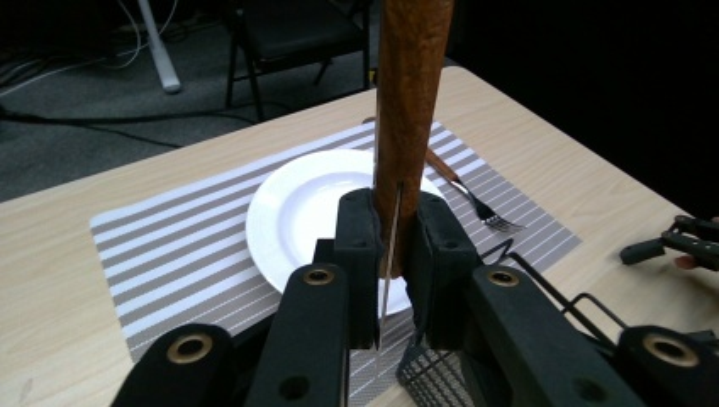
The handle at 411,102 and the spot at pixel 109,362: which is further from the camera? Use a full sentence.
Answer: Depth comparison of the handle at 411,102 and the spot at pixel 109,362: the farther is the spot at pixel 109,362.
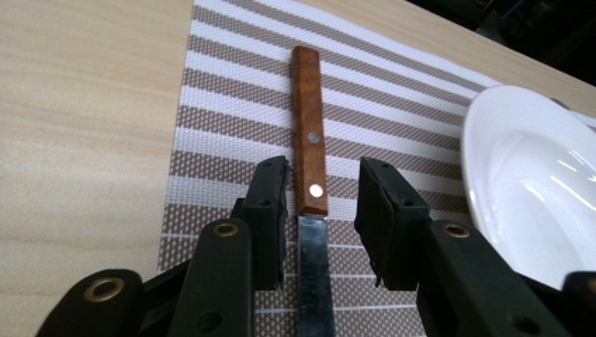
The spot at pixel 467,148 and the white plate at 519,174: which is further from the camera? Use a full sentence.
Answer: Depth comparison of the spot at pixel 467,148 and the white plate at 519,174: the farther is the white plate at 519,174.
